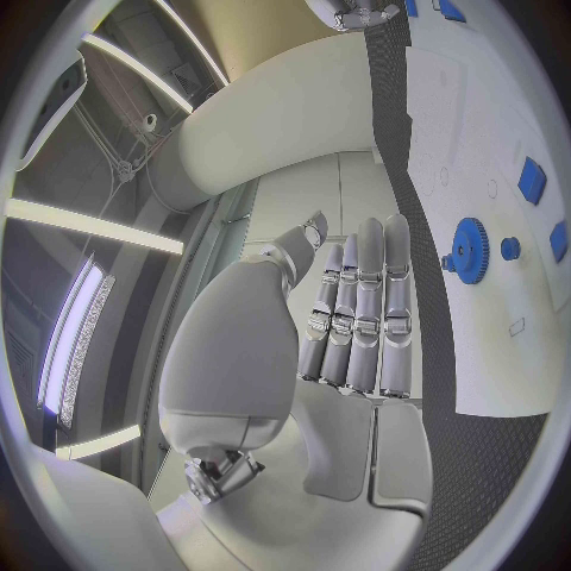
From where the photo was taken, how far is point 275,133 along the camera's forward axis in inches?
43.24

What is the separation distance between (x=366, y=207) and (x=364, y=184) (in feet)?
0.699

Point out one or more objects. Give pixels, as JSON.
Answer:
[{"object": "gear", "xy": [466, 249]}]

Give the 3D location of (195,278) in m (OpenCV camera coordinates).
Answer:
(-1.129, -0.078, 1.781)

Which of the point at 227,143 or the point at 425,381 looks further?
the point at 227,143

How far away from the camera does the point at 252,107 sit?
0.932 metres

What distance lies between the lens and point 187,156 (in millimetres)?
1247

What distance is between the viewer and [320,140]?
110.9cm

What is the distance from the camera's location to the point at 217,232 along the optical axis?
210.8 cm

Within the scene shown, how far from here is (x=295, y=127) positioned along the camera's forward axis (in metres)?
1.043

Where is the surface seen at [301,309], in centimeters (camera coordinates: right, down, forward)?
(8.7, 12.1, 105.8)

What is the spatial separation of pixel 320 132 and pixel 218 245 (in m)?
1.668

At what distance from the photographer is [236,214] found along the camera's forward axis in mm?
2165

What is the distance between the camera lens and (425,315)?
262 mm

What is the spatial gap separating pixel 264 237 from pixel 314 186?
61.5 centimetres

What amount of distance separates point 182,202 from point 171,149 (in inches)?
25.03

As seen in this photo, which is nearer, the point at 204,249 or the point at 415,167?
the point at 415,167

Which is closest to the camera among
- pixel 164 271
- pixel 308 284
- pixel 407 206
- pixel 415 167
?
pixel 415 167
